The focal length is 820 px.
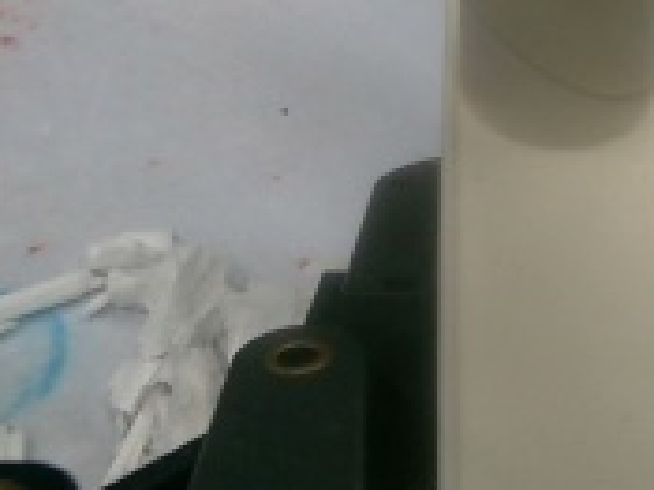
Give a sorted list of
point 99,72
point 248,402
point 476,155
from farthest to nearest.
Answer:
point 99,72, point 476,155, point 248,402

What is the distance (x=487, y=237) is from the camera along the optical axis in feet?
0.28

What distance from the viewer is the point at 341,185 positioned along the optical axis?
0.25m

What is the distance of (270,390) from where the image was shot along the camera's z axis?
7.1 cm

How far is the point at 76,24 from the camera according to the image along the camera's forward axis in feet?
0.99

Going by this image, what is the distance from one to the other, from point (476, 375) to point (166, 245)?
167mm

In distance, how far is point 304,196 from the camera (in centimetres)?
24.5

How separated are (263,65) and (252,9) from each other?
0.03 meters

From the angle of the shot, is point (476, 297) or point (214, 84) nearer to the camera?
point (476, 297)

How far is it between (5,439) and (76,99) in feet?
0.39

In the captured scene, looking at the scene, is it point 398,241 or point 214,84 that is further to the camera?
point 214,84

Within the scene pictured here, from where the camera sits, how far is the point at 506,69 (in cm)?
9.0

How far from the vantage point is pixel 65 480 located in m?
0.07

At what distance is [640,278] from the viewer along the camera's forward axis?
7.8 centimetres

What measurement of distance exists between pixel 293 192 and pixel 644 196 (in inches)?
6.61

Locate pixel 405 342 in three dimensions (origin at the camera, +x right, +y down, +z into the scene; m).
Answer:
(0.008, 0.010, 0.081)

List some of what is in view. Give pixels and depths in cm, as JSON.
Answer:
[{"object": "handle", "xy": [588, 319], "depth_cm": 7.7}]

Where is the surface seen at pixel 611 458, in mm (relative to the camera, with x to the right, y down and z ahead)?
(25, 19, 69)
